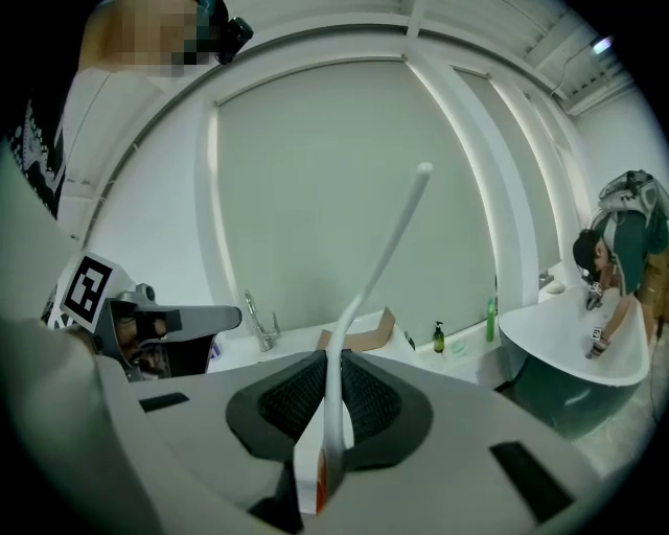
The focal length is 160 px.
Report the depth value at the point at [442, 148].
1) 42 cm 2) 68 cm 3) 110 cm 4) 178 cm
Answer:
2
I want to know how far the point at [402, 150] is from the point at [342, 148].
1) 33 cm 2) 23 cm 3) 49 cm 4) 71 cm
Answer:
1
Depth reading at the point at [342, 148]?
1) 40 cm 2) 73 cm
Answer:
2
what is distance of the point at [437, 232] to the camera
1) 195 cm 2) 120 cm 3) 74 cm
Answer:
3
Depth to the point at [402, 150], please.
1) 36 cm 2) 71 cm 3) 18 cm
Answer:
2
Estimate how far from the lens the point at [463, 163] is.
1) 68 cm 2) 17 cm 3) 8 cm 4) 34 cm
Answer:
1
